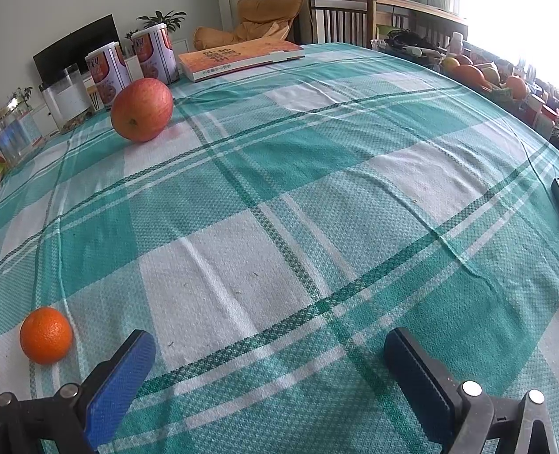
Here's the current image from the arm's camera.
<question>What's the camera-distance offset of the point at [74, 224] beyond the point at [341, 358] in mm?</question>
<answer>Roughly 75 millimeters.</answer>
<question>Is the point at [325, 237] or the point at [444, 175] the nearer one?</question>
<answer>The point at [325, 237].</answer>
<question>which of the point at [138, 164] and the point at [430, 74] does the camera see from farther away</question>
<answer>The point at [430, 74].</answer>
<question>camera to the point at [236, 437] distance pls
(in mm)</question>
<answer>Roughly 81 millimeters.</answer>
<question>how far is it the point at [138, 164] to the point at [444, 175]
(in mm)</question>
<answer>Roughly 259 millimeters.</answer>
